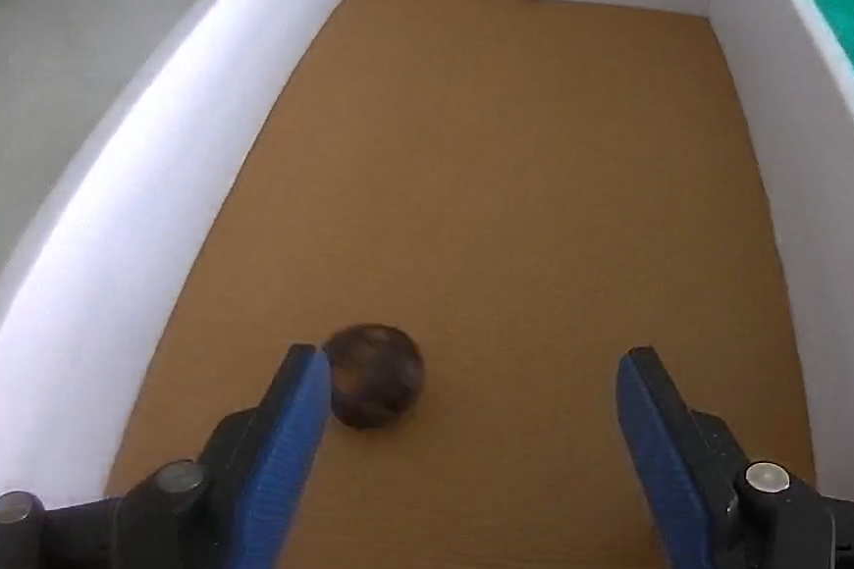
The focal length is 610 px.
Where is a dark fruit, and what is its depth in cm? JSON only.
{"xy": [373, 373], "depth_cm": 20.9}
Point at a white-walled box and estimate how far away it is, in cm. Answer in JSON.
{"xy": [790, 101], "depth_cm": 27.3}
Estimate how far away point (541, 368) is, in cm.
24.0
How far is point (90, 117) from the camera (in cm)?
127.2
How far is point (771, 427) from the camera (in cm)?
21.7
